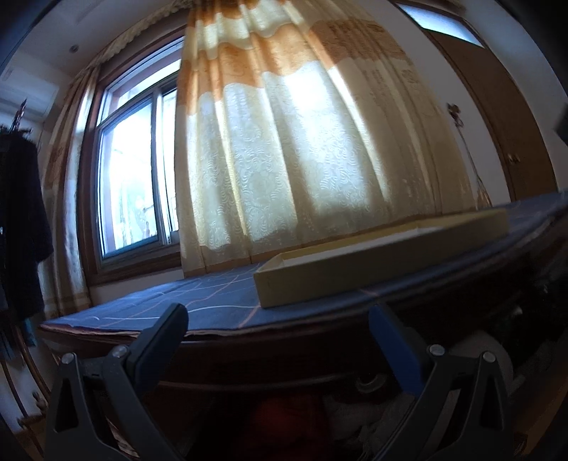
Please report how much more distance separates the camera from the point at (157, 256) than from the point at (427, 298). 73.6 centimetres
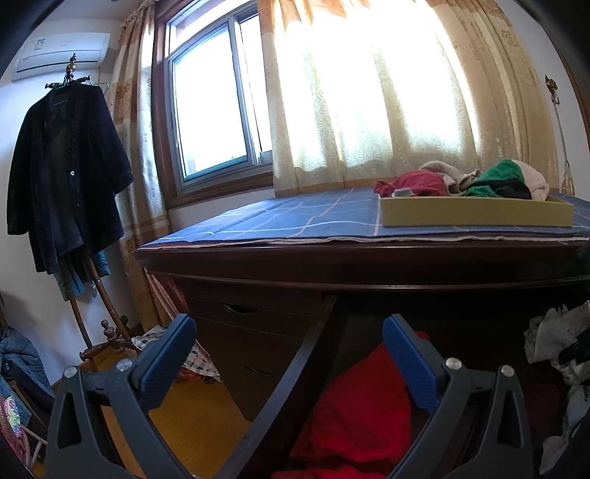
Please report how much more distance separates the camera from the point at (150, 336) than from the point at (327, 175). 29.6 centimetres
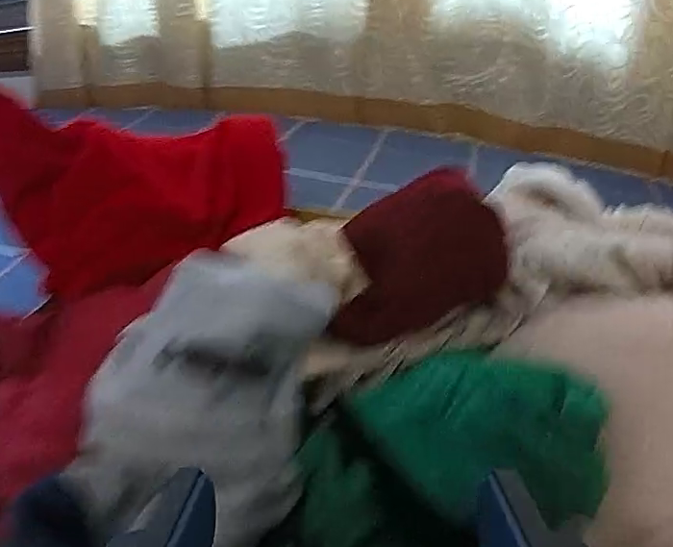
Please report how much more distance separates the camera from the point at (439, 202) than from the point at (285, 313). 3.7 centimetres
